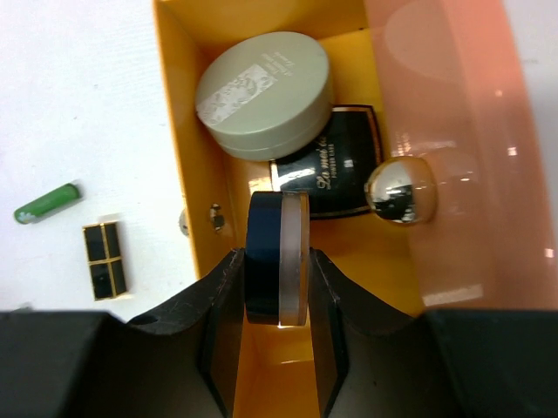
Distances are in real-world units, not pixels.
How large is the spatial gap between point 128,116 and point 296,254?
28.3 centimetres

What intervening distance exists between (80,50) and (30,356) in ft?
1.323

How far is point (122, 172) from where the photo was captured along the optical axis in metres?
0.345

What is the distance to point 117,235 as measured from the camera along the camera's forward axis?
0.346 m

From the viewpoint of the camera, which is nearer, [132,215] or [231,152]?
[231,152]

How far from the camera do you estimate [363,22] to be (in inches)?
8.08

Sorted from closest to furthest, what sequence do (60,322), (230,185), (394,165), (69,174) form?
(60,322) → (394,165) → (230,185) → (69,174)

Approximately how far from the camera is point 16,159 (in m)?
0.363

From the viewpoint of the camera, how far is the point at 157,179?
340 mm

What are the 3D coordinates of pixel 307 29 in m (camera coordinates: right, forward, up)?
(0.018, 0.200, 0.105)

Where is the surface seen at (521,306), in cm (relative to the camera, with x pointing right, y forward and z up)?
(6.3, 8.7, -2.5)

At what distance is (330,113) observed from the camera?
19.2 cm

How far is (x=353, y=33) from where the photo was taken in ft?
0.698

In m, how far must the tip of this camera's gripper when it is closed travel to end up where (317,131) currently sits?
0.076

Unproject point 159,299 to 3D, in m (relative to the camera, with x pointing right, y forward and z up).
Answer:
(-0.116, 0.343, -0.092)

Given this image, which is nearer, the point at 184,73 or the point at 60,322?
the point at 60,322

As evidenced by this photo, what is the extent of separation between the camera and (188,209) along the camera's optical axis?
0.160 metres

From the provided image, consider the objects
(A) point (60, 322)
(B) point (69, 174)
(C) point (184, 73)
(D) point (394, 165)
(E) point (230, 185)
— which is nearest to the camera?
(A) point (60, 322)

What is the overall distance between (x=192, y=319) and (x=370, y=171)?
14.7 cm

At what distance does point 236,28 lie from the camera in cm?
18.5

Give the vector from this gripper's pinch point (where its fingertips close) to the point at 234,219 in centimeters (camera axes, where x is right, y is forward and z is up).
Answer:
(-2.6, 6.9, 1.4)

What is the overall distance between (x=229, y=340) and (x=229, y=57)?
171 mm

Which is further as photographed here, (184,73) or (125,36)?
(125,36)

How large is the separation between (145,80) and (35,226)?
0.639 feet

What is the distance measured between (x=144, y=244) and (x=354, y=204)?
233 millimetres

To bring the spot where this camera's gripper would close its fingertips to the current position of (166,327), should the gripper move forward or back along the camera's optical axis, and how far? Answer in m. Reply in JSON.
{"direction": "back", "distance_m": 0.109}

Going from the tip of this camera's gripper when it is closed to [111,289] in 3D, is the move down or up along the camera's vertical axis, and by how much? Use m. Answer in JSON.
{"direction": "down", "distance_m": 0.058}
